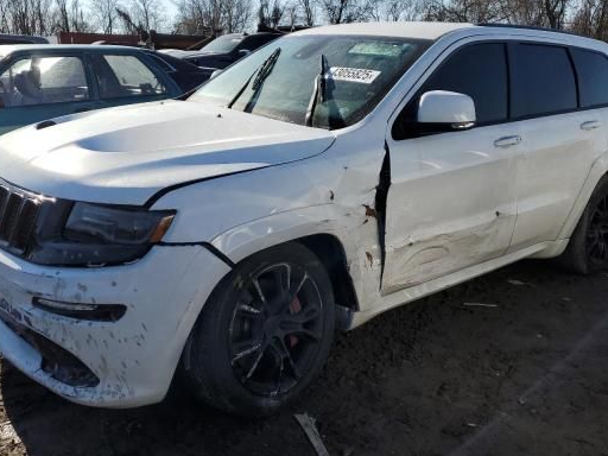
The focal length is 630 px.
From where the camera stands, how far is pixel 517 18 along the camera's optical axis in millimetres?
27278

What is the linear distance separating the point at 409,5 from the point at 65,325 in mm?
45425

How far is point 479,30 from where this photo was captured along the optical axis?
367cm

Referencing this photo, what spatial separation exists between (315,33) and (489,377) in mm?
2323

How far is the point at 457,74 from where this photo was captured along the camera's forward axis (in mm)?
3501

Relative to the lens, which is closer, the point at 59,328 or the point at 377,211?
the point at 59,328

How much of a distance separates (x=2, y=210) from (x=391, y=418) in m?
1.96

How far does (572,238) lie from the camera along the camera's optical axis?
15.3ft

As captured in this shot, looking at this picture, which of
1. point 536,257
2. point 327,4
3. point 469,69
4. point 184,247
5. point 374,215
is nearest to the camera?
point 184,247

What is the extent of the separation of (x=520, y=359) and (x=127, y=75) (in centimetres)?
503

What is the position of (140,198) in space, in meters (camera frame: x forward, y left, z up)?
(2.35, 0.61, 0.11)

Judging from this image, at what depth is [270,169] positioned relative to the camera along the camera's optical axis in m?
2.63

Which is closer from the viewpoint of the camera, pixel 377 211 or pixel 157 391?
pixel 157 391

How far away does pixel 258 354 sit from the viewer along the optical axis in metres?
2.80

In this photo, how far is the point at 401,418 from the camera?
9.69 ft

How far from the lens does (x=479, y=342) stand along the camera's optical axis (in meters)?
3.72

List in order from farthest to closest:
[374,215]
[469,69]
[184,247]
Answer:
[469,69] → [374,215] → [184,247]

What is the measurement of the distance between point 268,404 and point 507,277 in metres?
2.65

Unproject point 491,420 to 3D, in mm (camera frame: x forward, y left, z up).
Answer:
(2964, -876, -903)

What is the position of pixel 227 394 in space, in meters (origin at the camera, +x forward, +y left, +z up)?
(2.67, 0.32, -0.70)

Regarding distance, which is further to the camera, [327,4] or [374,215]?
[327,4]

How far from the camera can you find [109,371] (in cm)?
242

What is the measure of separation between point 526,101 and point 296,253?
2.02 m
